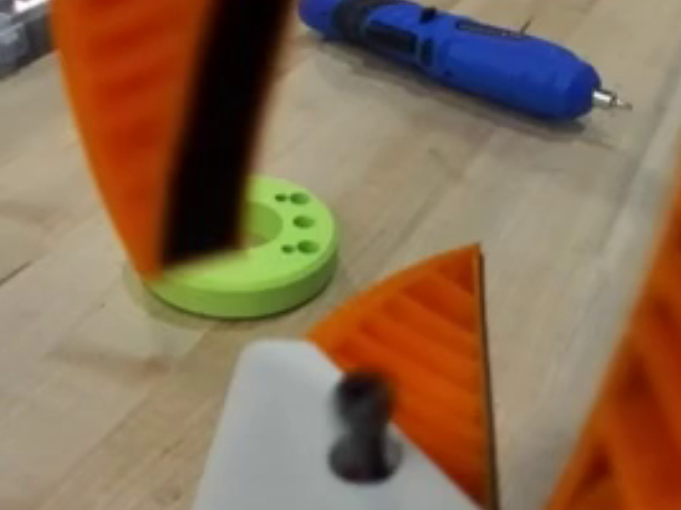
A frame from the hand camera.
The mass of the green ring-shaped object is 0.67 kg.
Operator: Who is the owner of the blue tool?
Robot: The photo does not show who owns the blue tool.
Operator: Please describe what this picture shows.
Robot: The picture shows orange ribbed gripper fingers above a wooden surface on which a light green ring-shaped object with holes and a blue handheld tool with a metal tip are lying.
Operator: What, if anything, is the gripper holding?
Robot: Nothing that can be seen.
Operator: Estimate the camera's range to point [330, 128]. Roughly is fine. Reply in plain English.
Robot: It's roughly 54 centimeters from the lens.
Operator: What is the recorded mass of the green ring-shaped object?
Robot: The recorded mass of the green ring-shaped object is 0.67 kg.
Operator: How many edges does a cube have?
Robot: Twelve edges.
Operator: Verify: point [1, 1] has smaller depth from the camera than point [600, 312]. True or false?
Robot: False
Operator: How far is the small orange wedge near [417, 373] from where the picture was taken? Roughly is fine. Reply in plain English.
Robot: Maybe 18 centimeters.
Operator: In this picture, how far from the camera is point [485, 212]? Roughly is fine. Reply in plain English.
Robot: Maybe 48 centimeters.
